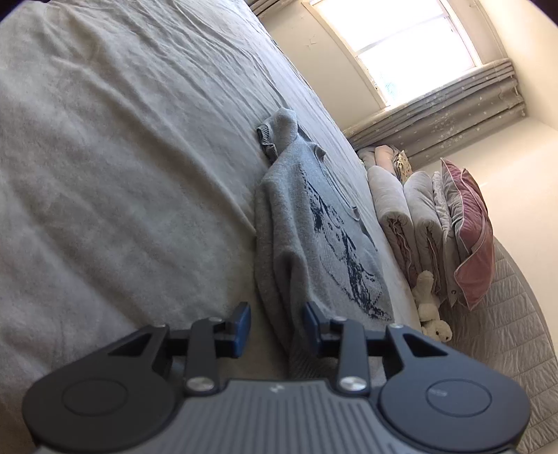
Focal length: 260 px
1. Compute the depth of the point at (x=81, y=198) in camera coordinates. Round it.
9 centimetres
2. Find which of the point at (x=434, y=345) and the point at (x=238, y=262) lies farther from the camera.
the point at (x=238, y=262)
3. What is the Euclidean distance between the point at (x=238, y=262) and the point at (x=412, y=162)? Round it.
286 centimetres
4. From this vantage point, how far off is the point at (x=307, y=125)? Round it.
65 centimetres
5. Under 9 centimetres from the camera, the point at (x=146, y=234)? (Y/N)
N
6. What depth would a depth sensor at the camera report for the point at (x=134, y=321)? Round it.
10 centimetres
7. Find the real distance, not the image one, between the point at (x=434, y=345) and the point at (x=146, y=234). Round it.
14 centimetres
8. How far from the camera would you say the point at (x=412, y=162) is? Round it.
244 centimetres
